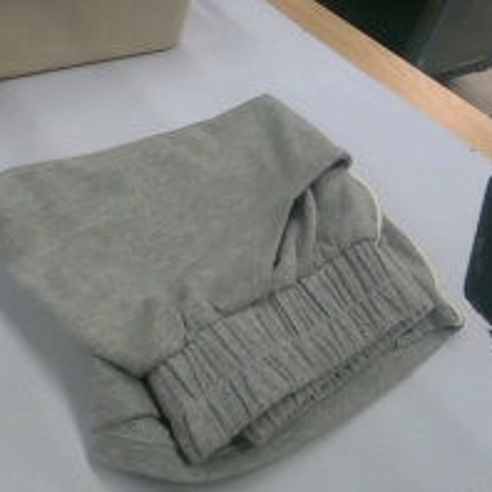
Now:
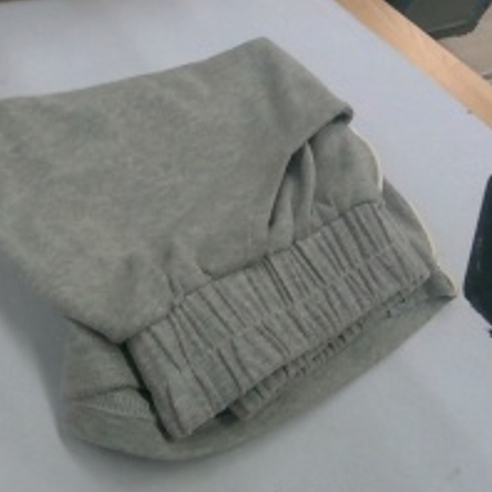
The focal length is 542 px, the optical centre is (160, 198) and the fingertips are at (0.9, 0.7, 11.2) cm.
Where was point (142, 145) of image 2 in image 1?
[158, 198]
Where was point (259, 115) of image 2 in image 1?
[265, 165]
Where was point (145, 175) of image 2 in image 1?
[161, 225]
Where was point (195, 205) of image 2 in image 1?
[207, 250]
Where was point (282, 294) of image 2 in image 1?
[288, 327]
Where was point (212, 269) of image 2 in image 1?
[222, 307]
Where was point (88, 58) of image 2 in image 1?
[108, 121]
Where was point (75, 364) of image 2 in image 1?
[101, 396]
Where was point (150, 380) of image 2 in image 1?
[169, 409]
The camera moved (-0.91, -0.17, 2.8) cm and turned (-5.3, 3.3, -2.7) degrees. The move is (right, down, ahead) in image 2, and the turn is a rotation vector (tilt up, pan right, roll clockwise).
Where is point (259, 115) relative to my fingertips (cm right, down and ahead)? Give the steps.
In image 1: (265, 165)
Lens distortion: small
With the camera's turn undone = (265, 165) rotated by (5.3, -3.3, 2.7) degrees = (236, 119)
Shift in x = 236 − 259 = -23 px
Pixels from centre = 236 − 160 = 76 px
Depth = (focal length × move right − pixels from centre × move ahead) / shift = (542 × (-0.91) − 76 × 2.8) / (-23) = (-493.22 − 212.8) / (-23) = -706.02 / (-23) = 30.7 cm
Right of the camera = (x − centre x) × depth / focal length = (259 − 160) × 30.7 / 542 = 5.6 cm
Down from the camera = (y − centre y) × depth / focal length = (115 − 198) × 30.7 / 542 = -4.7 cm
Offset = (right, down, depth) − fingertips = (5.6, -4.7, 30.7) − (0.9, 0.7, 11.2) = (4.7, -5.4, 19.5) cm
Is that point where the fingertips would close? no
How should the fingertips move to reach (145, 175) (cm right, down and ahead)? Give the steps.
In image 1: (161, 225)
Lens distortion: small
With the camera's turn undone = (161, 225) rotated by (5.3, -3.3, 2.7) degrees = (130, 174)
Shift in x = 130 − 145 = -15 px
Pixels from centre = 130 − 160 = -30 px
Depth = (focal length × move right − pixels from centre × move ahead) / shift = (542 × (-0.91) − (-30) × 2.8) / (-15) = (-493.22 − (-84)) / (-15) = -409.22 / (-15) = 27.3 cm
Right of the camera = (x − centre x) × depth / focal length = (145 − 160) × 27.3 / 542 = -0.8 cm
Down from the camera = (y − centre y) × depth / focal length = (175 − 198) × 27.3 / 542 = -1.2 cm
Offset = (right, down, depth) − fingertips = (-0.8, -1.2, 27.3) − (0.9, 0.7, 11.2) = (-1.7, -1.9, 16.1) cm
Is that point where the fingertips would close? no
